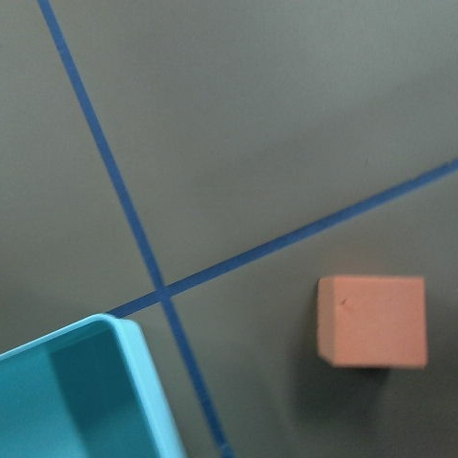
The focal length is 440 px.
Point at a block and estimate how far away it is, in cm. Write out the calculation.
Position in the image: (371, 317)
Edges: (318, 320), (426, 322)
Span in pixels = sqrt((426 - 318)^2 + (322 - 320)^2) = 108 px
True span: about 7.5 cm
Distance from the camera = focal length * true span / span in pixels = 440 * 7.5 / 108 = 30.6 cm
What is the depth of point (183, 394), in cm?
36.2
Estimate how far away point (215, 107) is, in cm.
39.1
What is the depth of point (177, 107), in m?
0.393
